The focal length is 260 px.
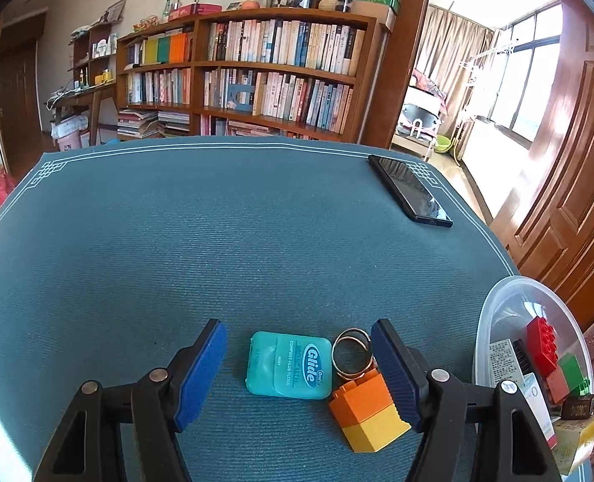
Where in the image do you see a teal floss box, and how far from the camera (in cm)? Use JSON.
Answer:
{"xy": [289, 365], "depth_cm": 13.3}

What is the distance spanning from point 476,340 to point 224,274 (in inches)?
7.69

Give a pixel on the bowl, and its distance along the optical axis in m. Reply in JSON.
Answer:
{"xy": [510, 312], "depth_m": 0.184}

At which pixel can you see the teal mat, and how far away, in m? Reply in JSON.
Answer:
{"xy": [176, 250], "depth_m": 0.199}

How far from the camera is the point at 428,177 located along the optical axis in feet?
1.34

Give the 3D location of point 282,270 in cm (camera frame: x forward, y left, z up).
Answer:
(20.2, 1.2, -2.3)

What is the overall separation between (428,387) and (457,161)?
4629mm

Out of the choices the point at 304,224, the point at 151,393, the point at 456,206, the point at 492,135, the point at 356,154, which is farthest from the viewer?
the point at 492,135

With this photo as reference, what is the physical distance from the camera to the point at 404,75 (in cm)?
85.9

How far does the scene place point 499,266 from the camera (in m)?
0.26

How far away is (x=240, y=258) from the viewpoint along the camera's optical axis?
0.670 ft

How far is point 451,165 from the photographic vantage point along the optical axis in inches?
130.42

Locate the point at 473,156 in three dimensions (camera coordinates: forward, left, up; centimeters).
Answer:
(312.4, -269.7, 135.3)

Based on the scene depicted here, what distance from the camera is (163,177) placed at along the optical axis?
0.908ft

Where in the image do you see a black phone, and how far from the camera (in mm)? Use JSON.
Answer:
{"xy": [410, 193], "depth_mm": 324}

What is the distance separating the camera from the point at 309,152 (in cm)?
37.8

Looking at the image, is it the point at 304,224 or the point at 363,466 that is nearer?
the point at 363,466

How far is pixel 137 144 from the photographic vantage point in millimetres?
342

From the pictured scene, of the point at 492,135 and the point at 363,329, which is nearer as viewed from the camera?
the point at 363,329

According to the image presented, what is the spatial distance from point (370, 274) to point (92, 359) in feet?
0.74

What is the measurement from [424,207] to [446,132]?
4573mm

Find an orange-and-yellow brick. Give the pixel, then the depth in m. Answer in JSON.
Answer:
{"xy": [368, 413], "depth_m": 0.106}
